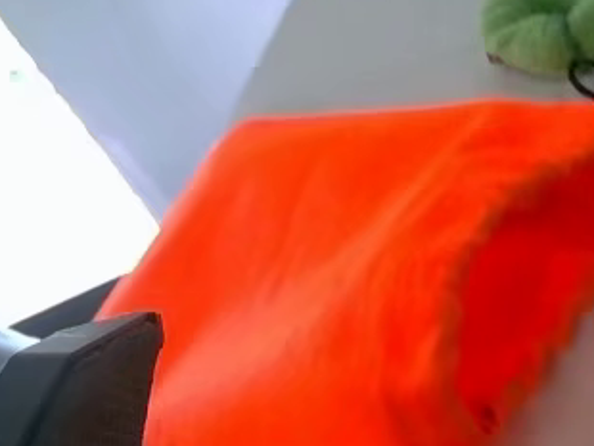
- Compute the depth difference, point (522, 207) minus point (87, 443). Give it in meters. Tell me briefly.
- Roughly 0.112 meters.
- Who's farther from the camera here, point (250, 201) or point (52, 343)? Tell me briefly.
- point (250, 201)
- At what distance from the camera does point (106, 337) appear (meters)? Tell me briefly.
- Somewhere near 0.088 meters.
- In this picture, how far from the camera is point (552, 228) (meters)? Tell me briefly.
- Roughly 0.194 meters.
- How far from point (52, 343) is point (522, 207) (meters)? Tell me briefly.
- Straight line: 0.134 meters.
- So how far away from us is point (46, 408) in this picture (meters)? Tell me briefly.
- Roughly 0.069 meters.
